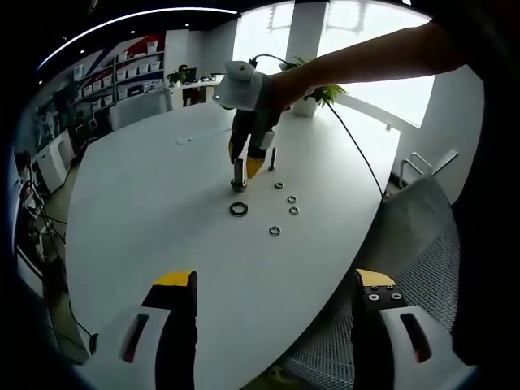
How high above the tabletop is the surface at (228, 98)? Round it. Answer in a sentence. It's 19 cm up.
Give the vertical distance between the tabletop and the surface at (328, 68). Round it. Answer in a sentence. It's 26 cm up.
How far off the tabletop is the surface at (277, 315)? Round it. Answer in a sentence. Its height is 0 cm.
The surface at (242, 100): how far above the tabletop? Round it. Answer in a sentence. It's 19 cm up.
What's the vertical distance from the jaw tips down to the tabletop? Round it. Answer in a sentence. I'd estimate 11 cm.
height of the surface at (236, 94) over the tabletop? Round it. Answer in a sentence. It's 20 cm up.
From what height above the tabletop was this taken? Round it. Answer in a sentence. It's 23 cm up.
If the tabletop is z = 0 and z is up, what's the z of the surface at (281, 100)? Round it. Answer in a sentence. It's 19 cm up.
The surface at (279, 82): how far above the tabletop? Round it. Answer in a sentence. Its height is 22 cm.
